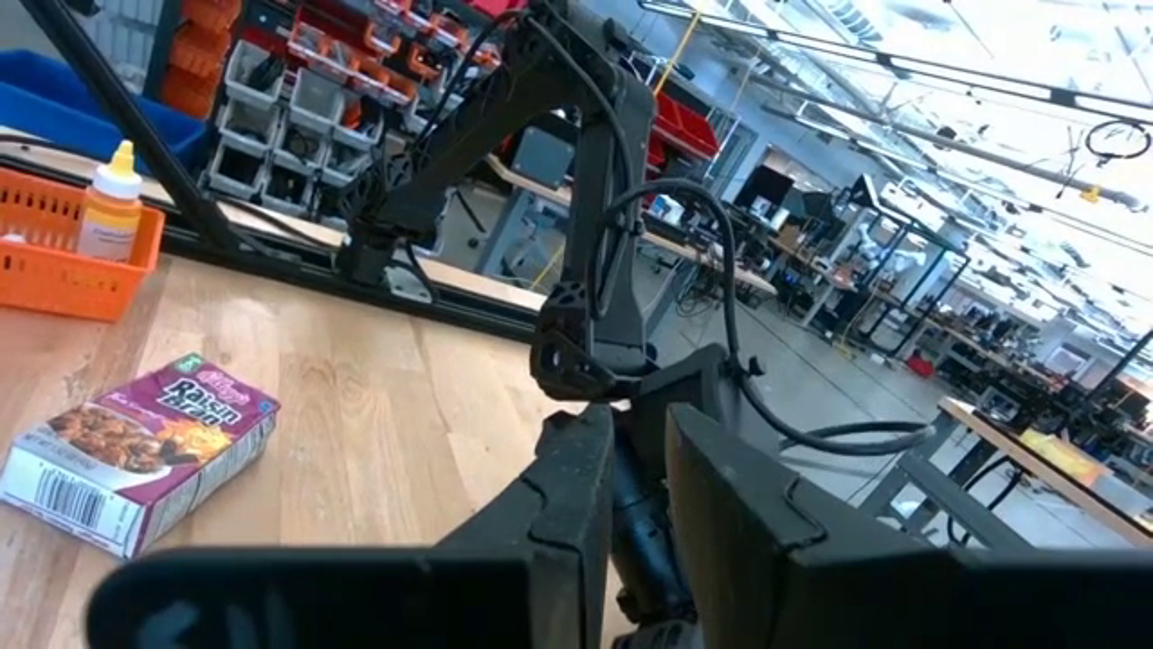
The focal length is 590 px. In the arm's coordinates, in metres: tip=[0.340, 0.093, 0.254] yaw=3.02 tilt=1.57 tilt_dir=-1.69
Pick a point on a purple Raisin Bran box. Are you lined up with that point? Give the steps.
Purple Raisin Bran box: pixel (114, 467)
Going straight down, the gripper lands: below the picture
Offset right in the picture ≈ -0.176 m
Offset up in the picture ≈ 0.152 m
Picture right, in the arm's axes = (cos(yaw), sin(yaw)) = (cos(3.02), sin(3.02)) = (-0.993, 0.121)
Picture up, in the arm's axes = (-sin(yaw), cos(yaw)) = (-0.121, -0.993)
Move = offset right × picture right + offset up × picture up = -0.176 × (-0.993, 0.121) + 0.152 × (-0.121, -0.993) = (0.156, -0.172) m
Goal = tip + move = (0.340, 0.093) + (0.156, -0.172) = (0.496, -0.079) m
Length of the move = √(0.156² + (-0.172)²) = 0.232 m
Lined up (within 0.02 m)? 0.232 ≥ 0.02, so no
